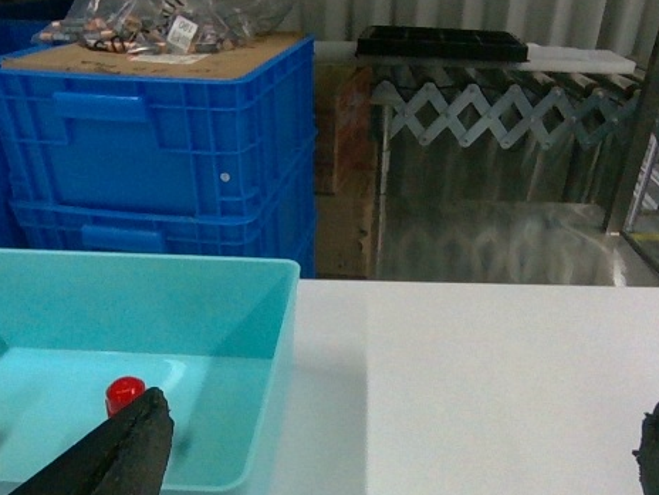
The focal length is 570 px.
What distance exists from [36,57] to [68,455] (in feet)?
2.53

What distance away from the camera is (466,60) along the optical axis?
1595 mm

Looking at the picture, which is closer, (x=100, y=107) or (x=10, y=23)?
(x=100, y=107)

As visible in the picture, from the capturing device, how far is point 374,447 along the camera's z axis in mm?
428

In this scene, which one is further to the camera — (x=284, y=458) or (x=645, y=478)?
(x=284, y=458)

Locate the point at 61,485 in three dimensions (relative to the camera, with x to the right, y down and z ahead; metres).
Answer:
(-0.036, 0.032, 0.075)

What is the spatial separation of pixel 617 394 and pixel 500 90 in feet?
3.89

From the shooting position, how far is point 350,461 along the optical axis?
416 millimetres

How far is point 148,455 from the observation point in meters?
0.09

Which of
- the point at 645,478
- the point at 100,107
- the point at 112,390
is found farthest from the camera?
the point at 100,107

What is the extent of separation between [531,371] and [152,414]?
0.48 meters

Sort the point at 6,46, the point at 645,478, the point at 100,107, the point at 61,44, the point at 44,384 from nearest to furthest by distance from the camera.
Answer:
the point at 645,478, the point at 44,384, the point at 100,107, the point at 61,44, the point at 6,46

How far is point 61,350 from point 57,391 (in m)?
0.06

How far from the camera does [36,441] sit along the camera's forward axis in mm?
425

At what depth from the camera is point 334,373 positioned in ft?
1.66

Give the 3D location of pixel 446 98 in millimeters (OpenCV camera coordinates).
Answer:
(309, -389, 1528)

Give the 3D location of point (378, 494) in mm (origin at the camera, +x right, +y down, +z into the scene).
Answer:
(34, 174, 389)

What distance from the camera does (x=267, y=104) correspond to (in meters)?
0.71

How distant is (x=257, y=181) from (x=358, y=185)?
479 mm

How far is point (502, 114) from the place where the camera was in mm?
1545

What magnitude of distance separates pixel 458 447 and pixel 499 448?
32mm

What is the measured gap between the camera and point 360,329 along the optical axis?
1.863ft
